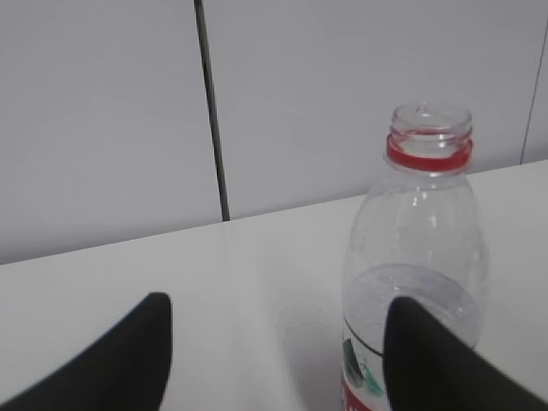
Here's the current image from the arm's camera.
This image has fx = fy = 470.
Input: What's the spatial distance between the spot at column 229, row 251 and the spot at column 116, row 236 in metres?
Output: 0.137
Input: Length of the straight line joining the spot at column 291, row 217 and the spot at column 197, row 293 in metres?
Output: 0.152
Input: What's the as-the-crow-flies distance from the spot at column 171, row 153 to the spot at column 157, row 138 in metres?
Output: 0.022
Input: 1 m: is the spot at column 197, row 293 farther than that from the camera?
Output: nope
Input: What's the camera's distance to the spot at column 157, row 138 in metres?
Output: 0.479
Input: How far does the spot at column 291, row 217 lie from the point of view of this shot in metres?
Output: 0.530
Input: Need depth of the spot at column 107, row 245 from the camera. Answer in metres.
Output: 0.503
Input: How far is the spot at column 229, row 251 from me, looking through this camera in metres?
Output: 0.480
